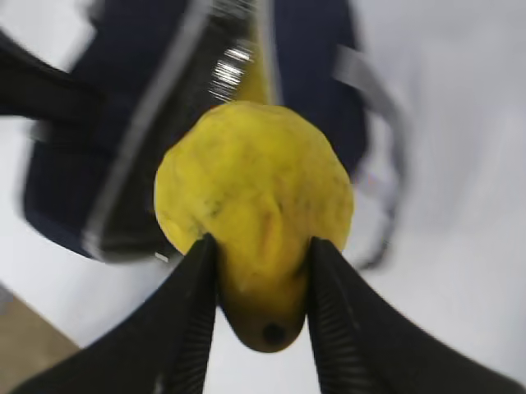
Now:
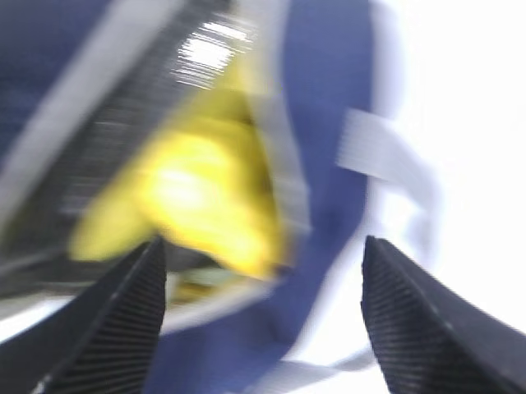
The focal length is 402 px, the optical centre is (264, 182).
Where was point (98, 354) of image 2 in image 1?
on the gripper
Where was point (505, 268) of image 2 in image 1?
[473, 204]
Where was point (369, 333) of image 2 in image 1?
on the gripper
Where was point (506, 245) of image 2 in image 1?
[471, 185]
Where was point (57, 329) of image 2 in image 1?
on the gripper
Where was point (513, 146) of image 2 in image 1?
[462, 110]
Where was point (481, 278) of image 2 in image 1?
[455, 215]
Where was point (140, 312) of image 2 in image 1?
on the gripper
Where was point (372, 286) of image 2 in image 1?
on the gripper
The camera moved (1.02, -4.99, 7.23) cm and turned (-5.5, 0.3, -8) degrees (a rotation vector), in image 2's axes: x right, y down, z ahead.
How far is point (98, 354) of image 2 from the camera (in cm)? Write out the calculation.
Match in image 1: it moves with the camera, so can't triangulate
Depth ≈ 7.6 cm
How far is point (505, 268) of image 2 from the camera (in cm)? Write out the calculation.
Match in image 1: (473, 204)
Lens distortion: small
With the camera's turn undone = (473, 204) rotated by (5.5, -0.3, 8) degrees = (467, 194)
Disparity in y = 194 − 268 = -74 px
Pixels from centre = 194 − 182 = 12 px
Depth = (focal length × move down − pixels from centre × move ahead) / disparity = (402 × (-4.99) − 12 × 7.23) / (-74) = (-2005.98 − 86.76) / (-74) = -2092.74 / (-74) = 28.3 cm
